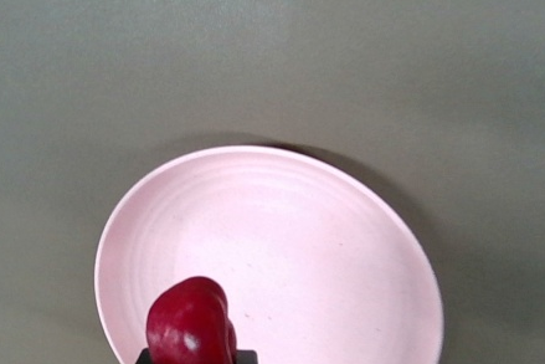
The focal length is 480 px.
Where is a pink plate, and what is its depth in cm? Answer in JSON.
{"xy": [327, 277], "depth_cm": 27.2}
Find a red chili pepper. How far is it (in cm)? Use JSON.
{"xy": [191, 339], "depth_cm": 12.9}
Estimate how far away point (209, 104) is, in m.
0.265
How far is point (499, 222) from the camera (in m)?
0.241
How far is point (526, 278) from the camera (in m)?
0.246
